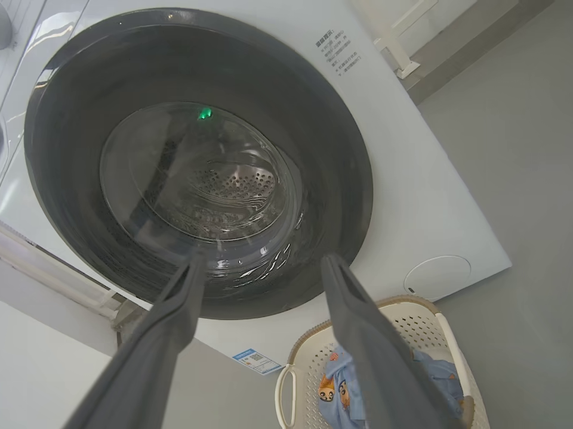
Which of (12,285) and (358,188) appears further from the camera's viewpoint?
(12,285)

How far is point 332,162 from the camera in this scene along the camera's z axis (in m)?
0.35

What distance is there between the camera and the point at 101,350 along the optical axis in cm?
127.4

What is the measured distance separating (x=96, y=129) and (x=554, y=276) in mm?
699

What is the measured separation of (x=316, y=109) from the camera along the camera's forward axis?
0.31m

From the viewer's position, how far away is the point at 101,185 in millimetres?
409

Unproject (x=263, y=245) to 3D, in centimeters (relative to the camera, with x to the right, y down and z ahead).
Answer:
(-4.1, 5.4, 50.0)

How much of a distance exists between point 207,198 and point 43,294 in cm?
138.8

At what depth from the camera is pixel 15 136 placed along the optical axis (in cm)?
35.3

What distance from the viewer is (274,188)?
0.45 metres

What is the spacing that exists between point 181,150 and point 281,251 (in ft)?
0.71

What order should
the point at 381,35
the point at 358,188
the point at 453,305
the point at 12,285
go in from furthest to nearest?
the point at 12,285 → the point at 381,35 → the point at 453,305 → the point at 358,188

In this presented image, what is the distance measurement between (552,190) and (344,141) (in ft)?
1.62

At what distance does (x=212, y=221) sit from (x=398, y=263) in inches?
12.46

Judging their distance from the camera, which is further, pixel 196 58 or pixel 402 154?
pixel 402 154

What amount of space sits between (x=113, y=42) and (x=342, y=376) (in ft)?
1.82

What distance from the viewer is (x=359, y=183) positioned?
1.183 feet

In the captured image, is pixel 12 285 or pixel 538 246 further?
pixel 12 285

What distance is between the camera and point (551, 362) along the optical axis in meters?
0.42

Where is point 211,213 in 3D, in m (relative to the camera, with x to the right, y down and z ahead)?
(-0.127, -0.002, 0.484)

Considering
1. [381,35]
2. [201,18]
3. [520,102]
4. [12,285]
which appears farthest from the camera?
[12,285]

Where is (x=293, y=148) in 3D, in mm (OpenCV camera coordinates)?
(8, -80, 359)

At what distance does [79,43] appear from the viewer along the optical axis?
10.67 inches
